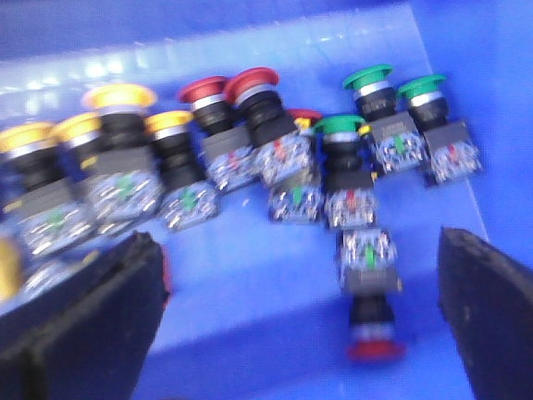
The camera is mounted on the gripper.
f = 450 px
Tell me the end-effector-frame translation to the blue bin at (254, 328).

It's 2.6 centimeters to the left, 14.1 centimeters down and 14.9 centimeters forward.

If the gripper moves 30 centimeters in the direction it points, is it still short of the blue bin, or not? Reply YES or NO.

NO

